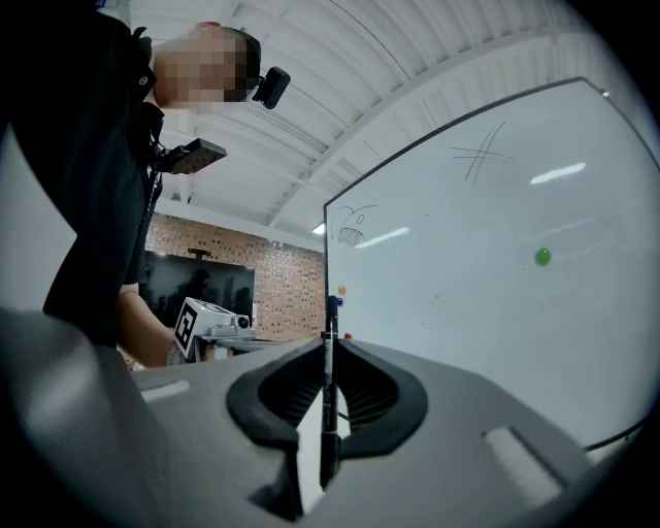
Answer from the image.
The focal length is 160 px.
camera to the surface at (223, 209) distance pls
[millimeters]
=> 2085 millimeters
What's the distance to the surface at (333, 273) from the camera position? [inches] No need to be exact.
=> 24 inches
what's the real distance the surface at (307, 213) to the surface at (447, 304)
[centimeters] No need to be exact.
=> 261 centimeters
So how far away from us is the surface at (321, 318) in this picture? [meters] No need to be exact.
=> 2.95 meters
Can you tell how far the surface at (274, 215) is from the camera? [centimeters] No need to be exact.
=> 243 centimeters
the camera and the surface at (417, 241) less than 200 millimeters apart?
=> no
